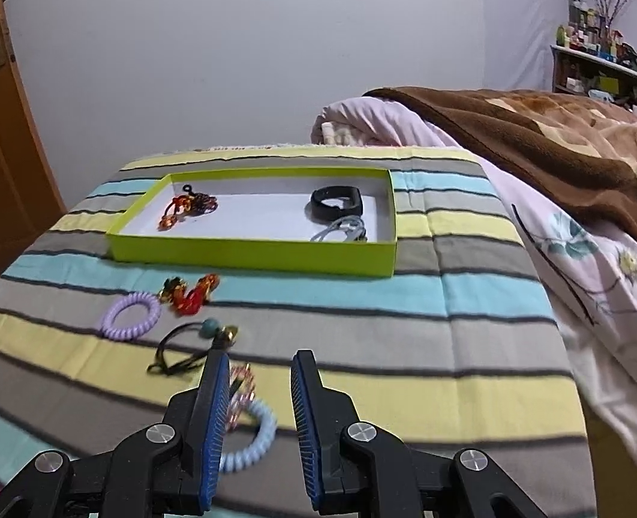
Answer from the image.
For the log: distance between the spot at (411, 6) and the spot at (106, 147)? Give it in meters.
About 1.454 m.
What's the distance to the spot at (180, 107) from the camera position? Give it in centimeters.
About 127.3 cm.
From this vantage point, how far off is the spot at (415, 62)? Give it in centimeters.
About 149.6 cm.
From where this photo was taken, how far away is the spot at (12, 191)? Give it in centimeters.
About 88.4 cm.
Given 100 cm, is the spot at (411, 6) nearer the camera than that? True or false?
False.
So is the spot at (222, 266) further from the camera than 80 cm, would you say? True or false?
False.
